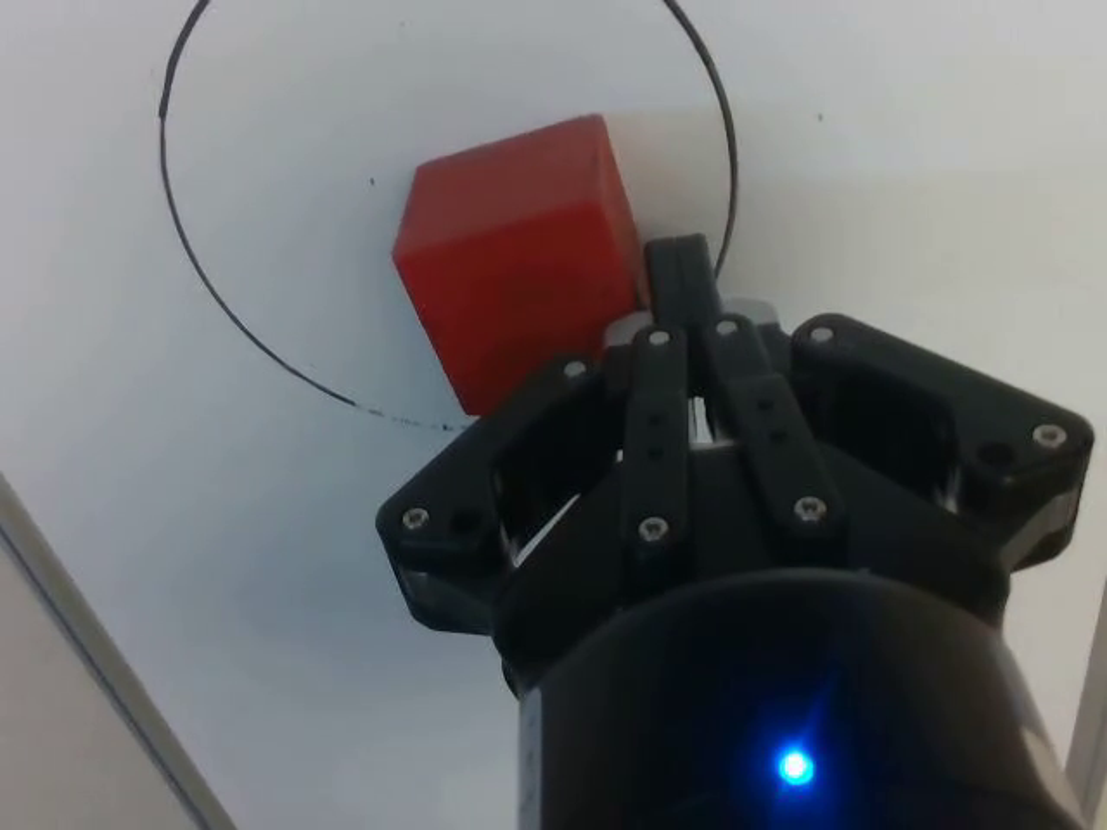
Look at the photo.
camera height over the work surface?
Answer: It's 254 mm up.
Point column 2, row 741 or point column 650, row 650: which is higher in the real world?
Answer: It's point column 650, row 650.
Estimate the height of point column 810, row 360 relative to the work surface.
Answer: Its height is 95 mm.
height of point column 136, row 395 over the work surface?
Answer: Its height is 0 mm.
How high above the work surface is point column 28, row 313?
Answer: Its height is 0 mm.
